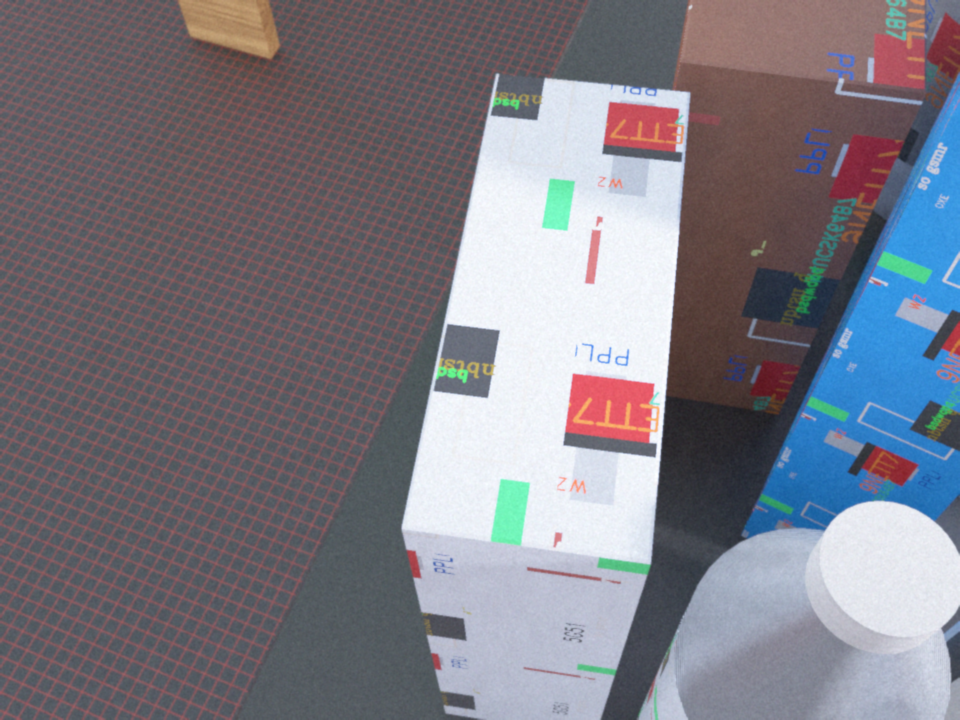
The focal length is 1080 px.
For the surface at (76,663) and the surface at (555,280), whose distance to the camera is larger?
the surface at (76,663)

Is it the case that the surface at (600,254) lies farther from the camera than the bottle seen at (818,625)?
yes

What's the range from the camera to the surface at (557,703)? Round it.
around 38 cm

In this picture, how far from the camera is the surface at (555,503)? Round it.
around 26 cm

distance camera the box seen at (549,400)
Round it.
around 27 cm

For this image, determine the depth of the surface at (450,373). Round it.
around 28 cm

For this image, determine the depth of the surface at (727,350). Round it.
around 45 cm

